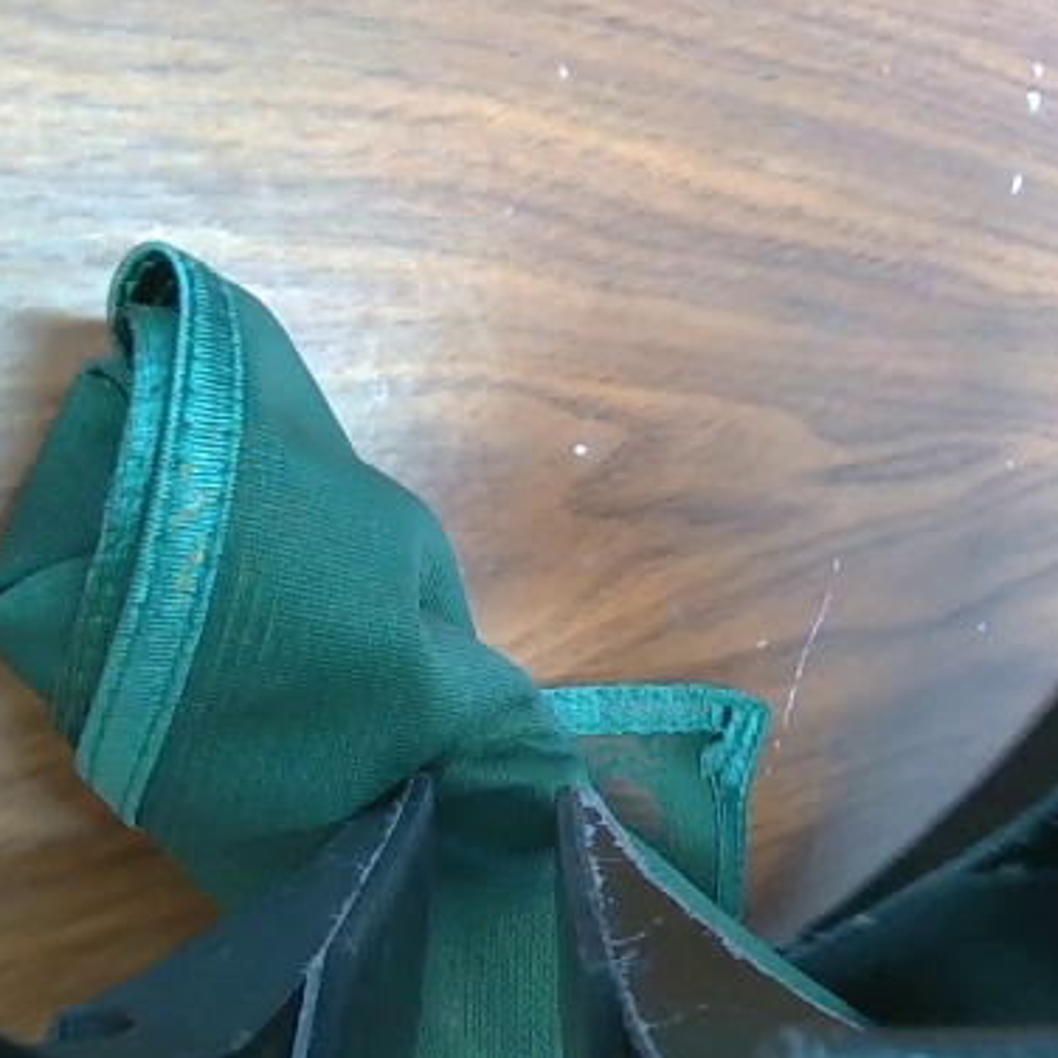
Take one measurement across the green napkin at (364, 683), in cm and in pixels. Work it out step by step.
Actual size ≈ 5.2 cm
Endpoints: (203, 885), (456, 569)
Apparent size = sqrt((456 - 203)^2 + (885 - 569)^2) = 405 px
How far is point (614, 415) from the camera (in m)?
0.181
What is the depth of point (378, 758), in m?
0.138
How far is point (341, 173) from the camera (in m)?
0.150
